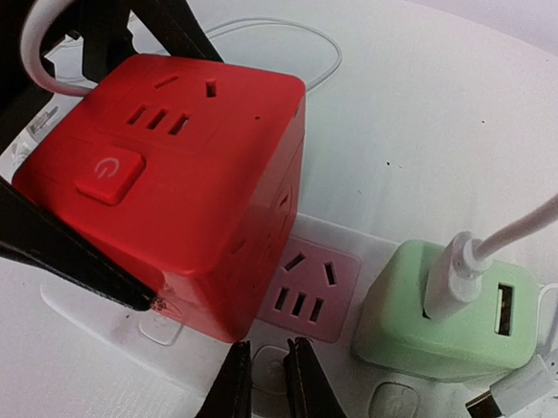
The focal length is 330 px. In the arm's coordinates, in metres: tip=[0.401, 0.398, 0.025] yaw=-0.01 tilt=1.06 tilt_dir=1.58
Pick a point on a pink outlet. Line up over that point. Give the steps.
Pink outlet: at (308, 289)
Where the gripper would land: (270, 357)
Error right in the picture ≈ 0.014 m
Error up in the picture ≈ 0.023 m
Picture right, in the arm's axes = (cos(yaw), sin(yaw)) = (cos(-0.01), sin(-0.01)) = (1.000, -0.010)
Picture up, in the arm's axes = (-sin(yaw), cos(yaw)) = (0.010, 1.000)
Move = error right × picture right + error up × picture up = 0.014 × (1.000, -0.010) + 0.023 × (0.010, 1.000) = (0.014, 0.023) m
Goal = tip + move = (0.401, 0.398) + (0.014, 0.023) = (0.415, 0.421) m
Distance to move = √(0.014² + 0.023²) = 0.027 m
Already lined up (within 0.02 m)? 0.027 ≥ 0.02, so no
